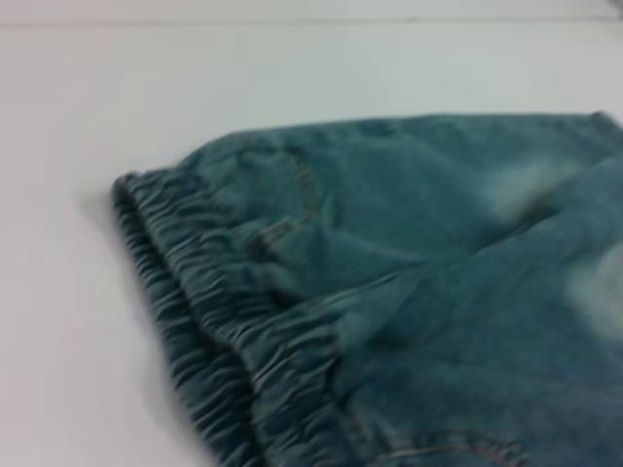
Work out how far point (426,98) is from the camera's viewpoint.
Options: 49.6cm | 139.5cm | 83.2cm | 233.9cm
49.6cm
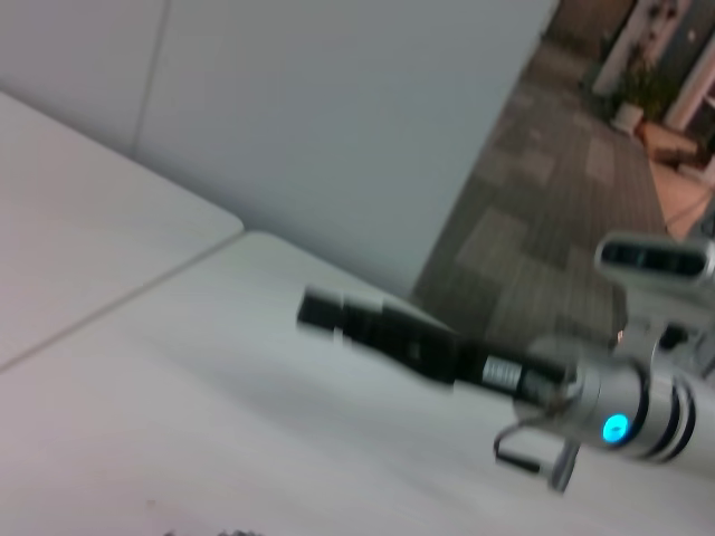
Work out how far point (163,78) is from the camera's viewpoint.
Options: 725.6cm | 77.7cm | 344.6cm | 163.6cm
77.7cm
